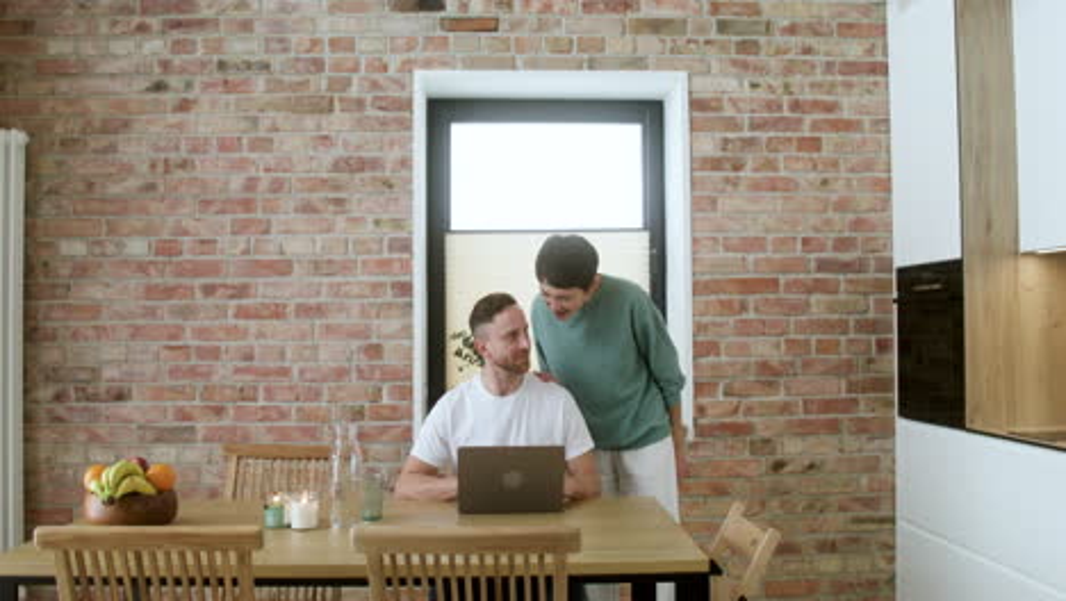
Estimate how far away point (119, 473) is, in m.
2.250
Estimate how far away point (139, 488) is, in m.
2.262
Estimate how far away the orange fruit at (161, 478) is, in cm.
231.2
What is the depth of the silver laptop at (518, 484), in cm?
242.8
